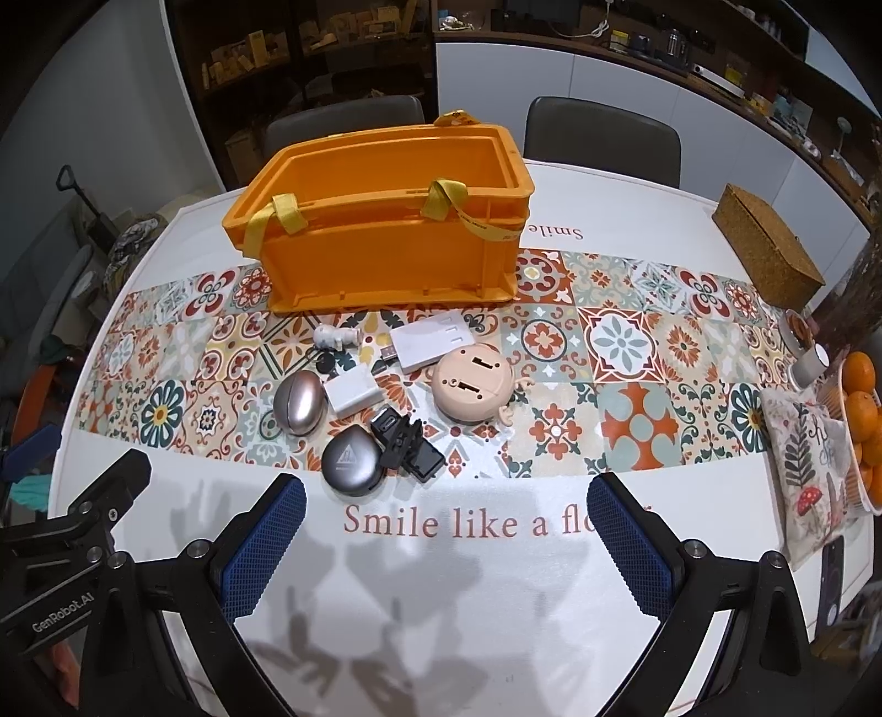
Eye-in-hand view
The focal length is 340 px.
Query: Do you know how wide the pink round case near 472,384 is?
Result: 7.0 cm
Query: I'd like to know the distance between the silver egg-shaped case near 299,403 and the flat white adapter near 433,342.
Result: 13.9 cm
Query: When you look at this photo, can you tell me which of the two, the orange crate or the grey round case near 351,459, is positioned farther away from the camera that took it?
Result: the orange crate
Query: Farther one, the white figurine or the black clip?
Result: the white figurine
Query: Could you check which is nearer to the camera, the pink round case near 472,384 or the flat white adapter?
Result: the pink round case
